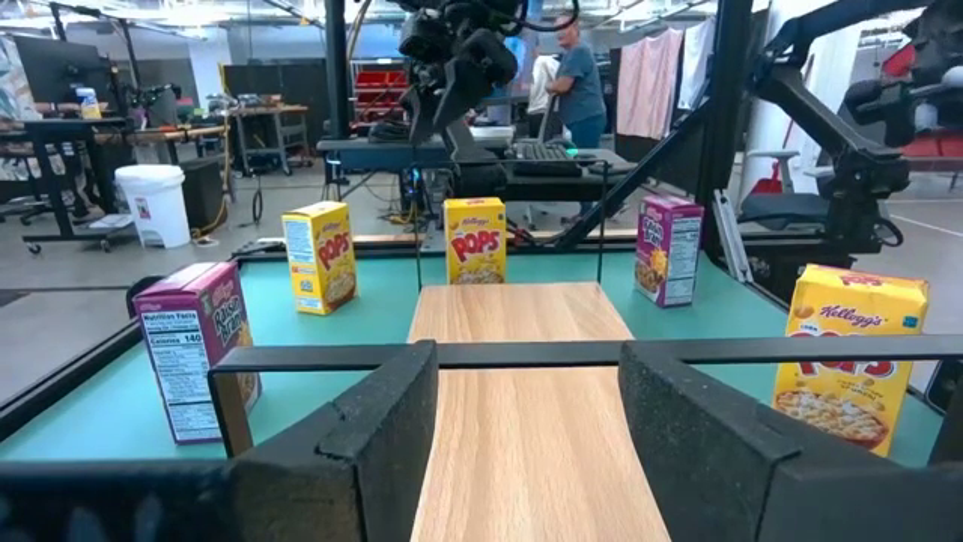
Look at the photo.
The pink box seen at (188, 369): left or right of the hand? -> left
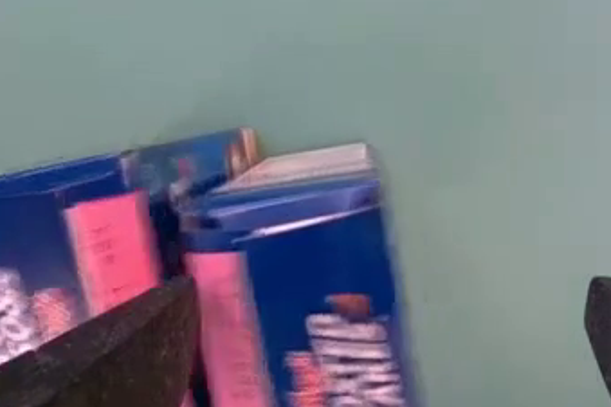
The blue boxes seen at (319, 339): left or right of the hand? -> left
